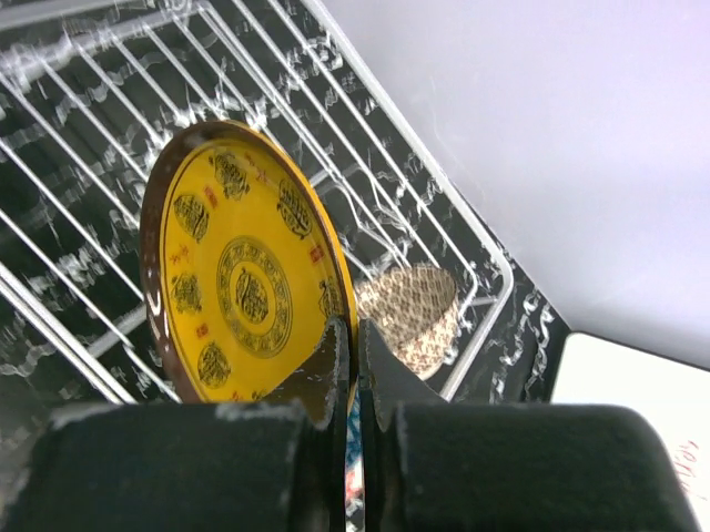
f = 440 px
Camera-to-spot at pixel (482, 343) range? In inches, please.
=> 21.0 in
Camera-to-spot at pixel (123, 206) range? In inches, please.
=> 13.2 in
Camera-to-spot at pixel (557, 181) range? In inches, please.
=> 20.2 in
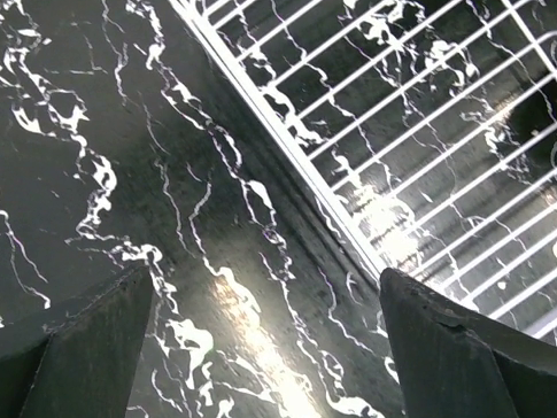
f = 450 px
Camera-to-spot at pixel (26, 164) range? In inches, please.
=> 13.9 in
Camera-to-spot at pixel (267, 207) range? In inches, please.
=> 14.1 in
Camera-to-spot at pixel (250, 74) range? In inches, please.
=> 14.0 in
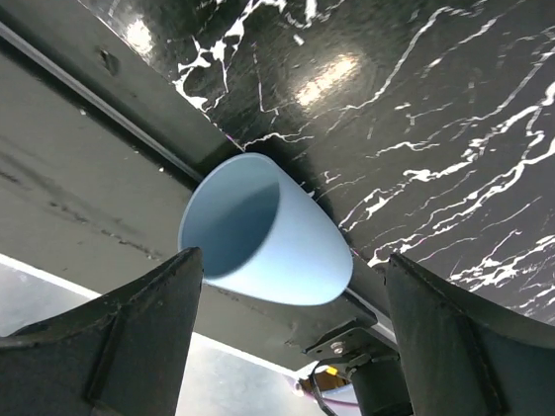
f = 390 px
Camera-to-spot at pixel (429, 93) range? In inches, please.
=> 8.9 in
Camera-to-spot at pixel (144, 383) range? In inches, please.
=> 3.8 in
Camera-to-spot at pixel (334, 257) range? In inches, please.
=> 9.6 in
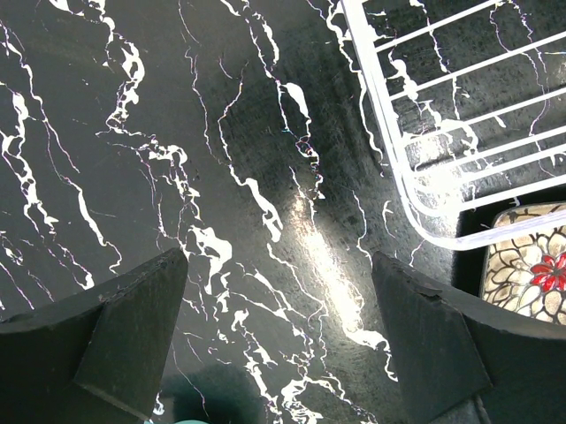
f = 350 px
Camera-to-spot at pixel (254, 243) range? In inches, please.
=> 10.6 in
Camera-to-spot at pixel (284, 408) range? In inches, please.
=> 11.7 in
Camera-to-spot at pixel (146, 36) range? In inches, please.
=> 9.7 in
